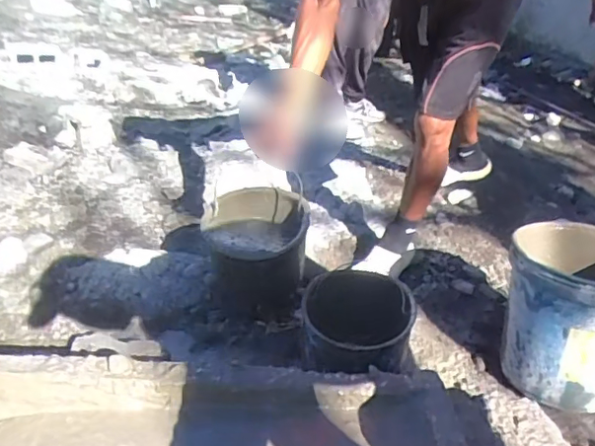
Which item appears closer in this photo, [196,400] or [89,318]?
[196,400]

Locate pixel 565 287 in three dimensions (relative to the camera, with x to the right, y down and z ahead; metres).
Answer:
(0.530, 0.128, 1.071)

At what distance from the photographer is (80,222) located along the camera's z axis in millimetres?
1850

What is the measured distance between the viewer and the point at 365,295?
1.184 m

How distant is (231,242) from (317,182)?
108.7cm

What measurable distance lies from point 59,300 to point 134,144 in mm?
1309

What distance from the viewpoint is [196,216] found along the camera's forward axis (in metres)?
1.972

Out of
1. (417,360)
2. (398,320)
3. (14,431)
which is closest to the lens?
(14,431)

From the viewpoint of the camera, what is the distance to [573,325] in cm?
108.5

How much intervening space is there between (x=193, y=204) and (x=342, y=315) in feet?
3.572

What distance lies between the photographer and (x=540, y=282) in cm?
110.4

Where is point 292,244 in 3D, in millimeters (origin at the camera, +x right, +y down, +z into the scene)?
(-10, 45, 1176)

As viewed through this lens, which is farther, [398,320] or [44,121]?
[44,121]

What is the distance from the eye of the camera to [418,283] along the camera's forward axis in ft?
5.375

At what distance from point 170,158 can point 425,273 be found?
4.344 feet

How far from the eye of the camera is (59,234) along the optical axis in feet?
5.783

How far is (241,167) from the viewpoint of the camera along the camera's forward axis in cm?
221.7

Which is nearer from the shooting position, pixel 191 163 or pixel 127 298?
pixel 127 298

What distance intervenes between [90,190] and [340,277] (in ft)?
4.003

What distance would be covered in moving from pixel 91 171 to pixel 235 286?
4.123 ft

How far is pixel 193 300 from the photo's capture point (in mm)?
1428

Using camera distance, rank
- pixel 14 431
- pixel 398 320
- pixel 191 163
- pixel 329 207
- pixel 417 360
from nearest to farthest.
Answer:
pixel 14 431 → pixel 398 320 → pixel 417 360 → pixel 329 207 → pixel 191 163

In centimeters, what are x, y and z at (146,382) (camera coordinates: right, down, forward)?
(-23.5, 24.9, 88.4)
